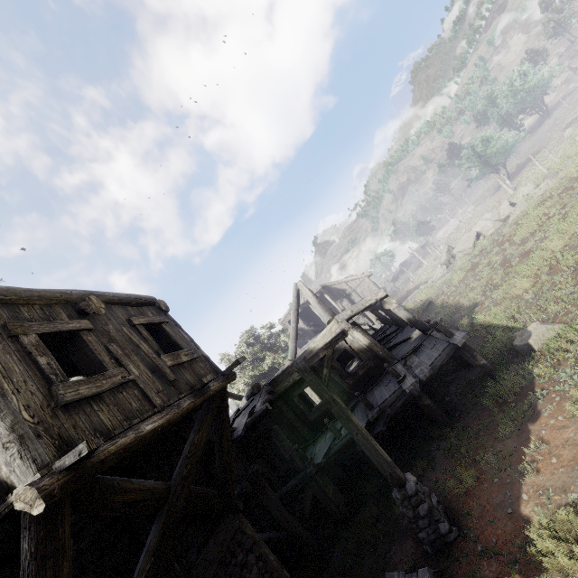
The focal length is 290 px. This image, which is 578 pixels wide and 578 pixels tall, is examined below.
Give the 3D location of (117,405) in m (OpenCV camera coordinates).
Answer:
(-2.63, 1.80, 4.45)

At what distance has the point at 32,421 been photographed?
331cm

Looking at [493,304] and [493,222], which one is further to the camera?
[493,222]

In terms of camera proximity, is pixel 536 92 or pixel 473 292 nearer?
pixel 473 292

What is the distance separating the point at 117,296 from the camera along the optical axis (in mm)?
6594

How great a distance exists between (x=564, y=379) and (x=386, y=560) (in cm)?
614

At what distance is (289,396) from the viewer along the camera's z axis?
13.0m

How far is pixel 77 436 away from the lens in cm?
364

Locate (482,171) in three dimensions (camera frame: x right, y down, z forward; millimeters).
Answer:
(33390, -20314, 49812)

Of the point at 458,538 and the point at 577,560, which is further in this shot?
the point at 458,538

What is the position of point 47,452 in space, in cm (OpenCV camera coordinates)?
(-266, 181, 318)

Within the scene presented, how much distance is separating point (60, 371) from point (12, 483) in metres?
1.35

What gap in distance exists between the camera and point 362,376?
12.5m

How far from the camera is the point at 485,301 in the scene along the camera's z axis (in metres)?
14.7

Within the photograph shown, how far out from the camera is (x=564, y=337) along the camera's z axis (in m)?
8.30

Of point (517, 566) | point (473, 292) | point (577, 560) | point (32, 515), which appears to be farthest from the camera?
point (473, 292)

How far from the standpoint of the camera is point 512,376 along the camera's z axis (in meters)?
8.09

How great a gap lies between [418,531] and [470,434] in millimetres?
3184

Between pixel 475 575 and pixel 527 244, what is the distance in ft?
52.2

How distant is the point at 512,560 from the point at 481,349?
839 centimetres

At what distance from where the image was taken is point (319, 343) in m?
13.0

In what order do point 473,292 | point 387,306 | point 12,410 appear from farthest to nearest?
point 473,292 > point 387,306 > point 12,410

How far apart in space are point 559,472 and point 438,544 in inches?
111
